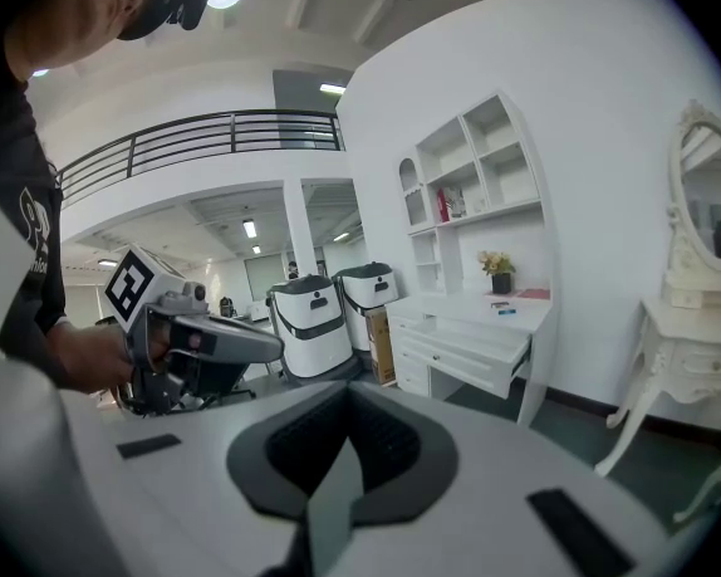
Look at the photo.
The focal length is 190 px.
> Kindly provide the distance between the open drawer at pixel (480,345) and point (489,304). Spell it out.
twenty-eight centimetres
> Does the open drawer at pixel (480,345) appear closer to the camera than point (485,306) in this picture? (Y/N)
Y
> For this photo, is point (292,127) or point (357,366) closer to the camera?
point (357,366)
> What's the depth to point (376,379)? Spell it out.
one hundred seventy-five centimetres
> Would point (302,284) be more than 80 centimetres from the camera in this shot? (Y/N)
Y
